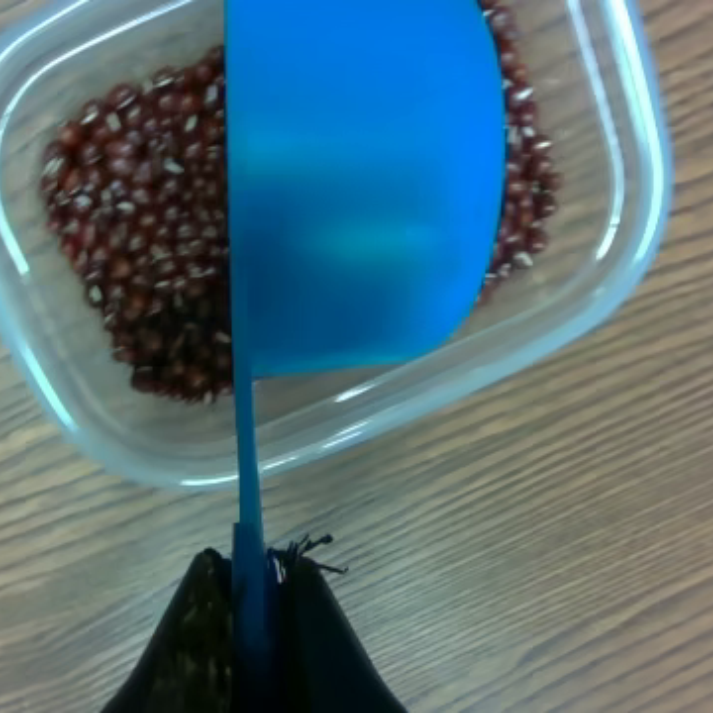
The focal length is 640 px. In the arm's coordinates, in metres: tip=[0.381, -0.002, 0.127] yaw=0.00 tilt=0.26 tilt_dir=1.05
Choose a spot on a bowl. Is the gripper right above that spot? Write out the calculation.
Bowl: at (92, 42)
Where the gripper would land: (239, 443)
Error right in the image ≈ -0.032 m
Error up in the image ≈ 0.090 m
Image right, in the arm's axes = (cos(yaw), sin(yaw)) = (cos(0.00), sin(0.00)) = (1.000, 0.000)
Image up, in the arm's axes = (-sin(yaw), cos(yaw)) = (0.000, 1.000)
Move = error right × image right + error up × image up = -0.032 × (1.000, 0.000) + 0.090 × (0.000, 1.000) = (-0.032, 0.090) m
Target = tip + move = (0.381, -0.002) + (-0.032, 0.090) = (0.349, 0.088) m
Distance to move = √((-0.032)² + 0.090²) = 0.096 m
Lined up (within 0.02 m)? 0.096 ≥ 0.02, so no
